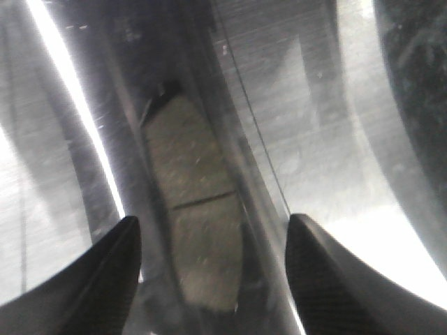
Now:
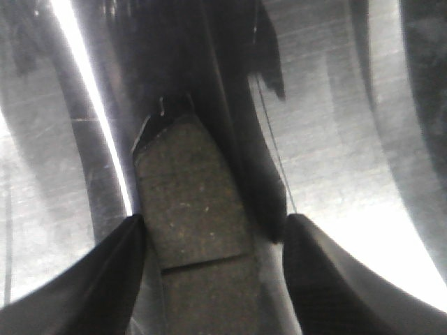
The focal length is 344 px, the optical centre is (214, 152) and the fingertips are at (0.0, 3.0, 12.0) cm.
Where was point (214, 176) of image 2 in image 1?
[201, 135]
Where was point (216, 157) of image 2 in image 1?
[201, 121]
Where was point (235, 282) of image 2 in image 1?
[222, 215]
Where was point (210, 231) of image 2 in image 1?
[201, 176]
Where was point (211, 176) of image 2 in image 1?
[199, 135]
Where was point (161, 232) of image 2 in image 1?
[165, 180]
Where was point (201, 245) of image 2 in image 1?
[195, 188]
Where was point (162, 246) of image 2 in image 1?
[166, 190]
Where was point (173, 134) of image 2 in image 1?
[170, 107]
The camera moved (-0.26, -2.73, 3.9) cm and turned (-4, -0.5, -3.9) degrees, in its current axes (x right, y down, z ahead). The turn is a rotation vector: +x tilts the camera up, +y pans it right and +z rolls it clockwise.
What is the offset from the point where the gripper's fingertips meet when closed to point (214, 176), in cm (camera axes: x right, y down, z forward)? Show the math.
Match in image 1: (201, 135)
Lens distortion: small
With the camera's turn undone = (201, 135) rotated by (4, 0.5, 3.9) degrees = (206, 110)
Shift in y = 110 − 176 = -66 px
Pixels from centre = 110 − 152 = -42 px
Depth = (focal length × move down − pixels from centre × move ahead) / shift = (344 × (-2.73) − (-42) × 3.9) / (-66) = (-939.12 − (-163.8)) / (-66) = -775.32 / (-66) = 11.7 cm
Right of the camera = (x − centre x) × depth / focal length = (214 − 214) × 11.7 / 344 = 0.0 cm
Down from the camera = (y − centre y) × depth / focal length = (176 − 152) × 11.7 / 344 = 0.8 cm
Offset = (right, down, depth) − fingertips = (0.0, 0.8, 11.7) − (0.0, 3.0, 12.0) = (0.0, -2.2, -0.3) cm
Between the fingers? no
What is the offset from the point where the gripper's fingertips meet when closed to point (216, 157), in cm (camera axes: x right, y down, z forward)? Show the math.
Match in image 1: (201, 121)
Lens distortion: small
With the camera's turn undone = (201, 121) rotated by (4, 0.5, 3.9) degrees = (207, 96)
Shift in y = 96 − 157 = -61 px
Pixels from centre = 96 − 152 = -56 px
Depth = (focal length × move down − pixels from centre × move ahead) / shift = (344 × (-2.73) − (-56) × 3.9) / (-61) = (-939.12 − (-218.4)) / (-61) = -720.72 / (-61) = 11.8 cm
Right of the camera = (x − centre x) × depth / focal length = (216 − 214) × 11.8 / 344 = 0.1 cm
Down from the camera = (y − centre y) × depth / focal length = (157 − 152) × 11.8 / 344 = 0.2 cm
Offset = (right, down, depth) − fingertips = (0.1, 0.2, 11.8) − (0.0, 3.0, 12.0) = (0.1, -2.8, -0.2) cm
Between the fingers? no
